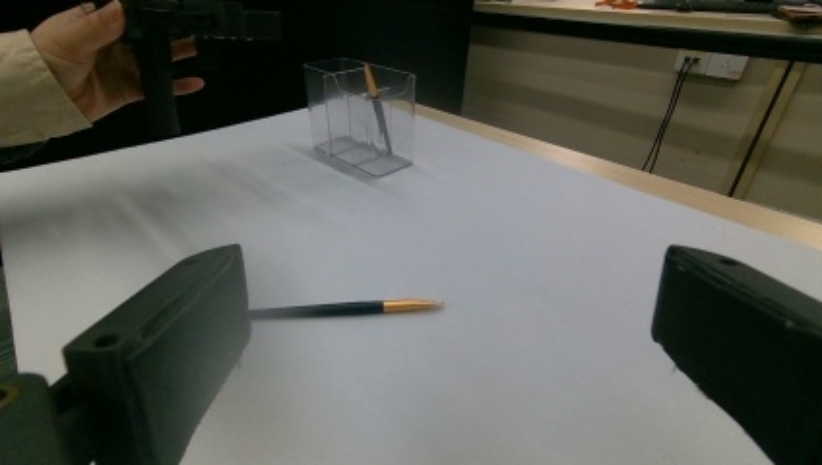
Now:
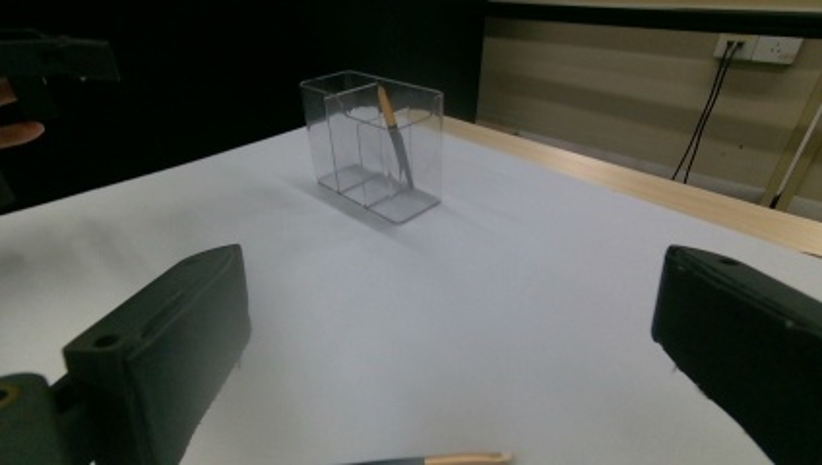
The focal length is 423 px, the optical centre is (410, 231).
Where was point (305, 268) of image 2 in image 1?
[304, 204]
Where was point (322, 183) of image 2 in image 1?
[318, 148]
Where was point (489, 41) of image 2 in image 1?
[474, 48]
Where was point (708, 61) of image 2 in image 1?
[668, 74]
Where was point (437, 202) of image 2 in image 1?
[409, 163]
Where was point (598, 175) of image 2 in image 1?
[543, 153]
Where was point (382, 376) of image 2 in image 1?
[359, 266]
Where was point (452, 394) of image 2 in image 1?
[408, 275]
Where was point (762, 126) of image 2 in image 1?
[715, 135]
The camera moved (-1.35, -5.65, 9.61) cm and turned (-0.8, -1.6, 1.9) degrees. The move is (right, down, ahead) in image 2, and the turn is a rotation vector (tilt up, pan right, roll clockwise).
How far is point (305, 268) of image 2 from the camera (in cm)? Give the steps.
Same point in image 1: (304, 204)
Lens distortion: small
With the camera's turn undone = (304, 204) rotated by (0.8, 1.6, -1.9) degrees = (315, 202)
Parallax in y = 202 − 268 = -66 px
Pixels from centre = 202 − 231 = -29 px
Depth = (focal length × move down − pixels from centre × move ahead) ÷ parallax = (423 × (-5.65) − (-29) × 9.61) ÷ (-66) = (-2389.95 − (-278.69)) ÷ (-66) = -2111.26 ÷ (-66) = 32.0 cm
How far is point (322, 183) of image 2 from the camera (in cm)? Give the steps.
Same point in image 1: (318, 148)
Lens distortion: small
With the camera's turn undone = (318, 148) rotated by (0.8, 1.6, -1.9) degrees = (327, 145)
Parallax in y = 145 − 183 = -38 px
Pixels from centre = 145 − 231 = -86 px
Depth = (focal length × move down − pixels from centre × move ahead) ÷ parallax = (423 × (-5.65) − (-86) × 9.61) ÷ (-38) = (-2389.95 − (-826.46)) ÷ (-38) = -1563.49 ÷ (-38) = 41.1 cm
